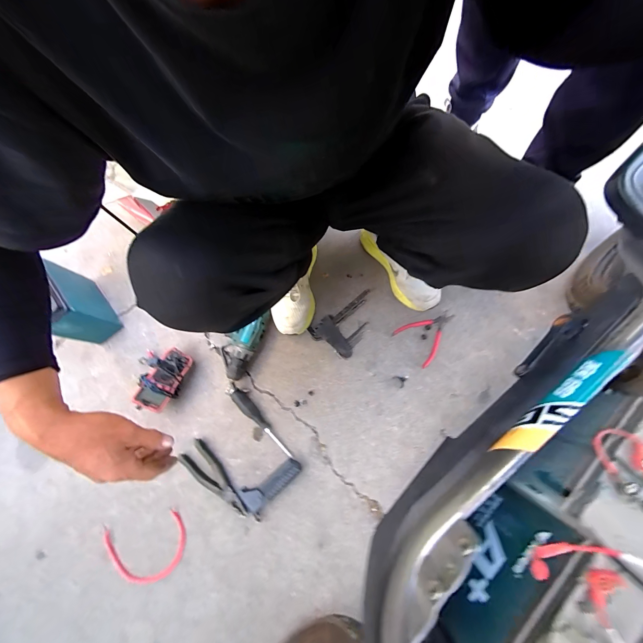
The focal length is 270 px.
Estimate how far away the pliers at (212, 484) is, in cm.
58.8
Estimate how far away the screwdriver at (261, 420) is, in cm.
61.3
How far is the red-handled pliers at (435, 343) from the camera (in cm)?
65.3
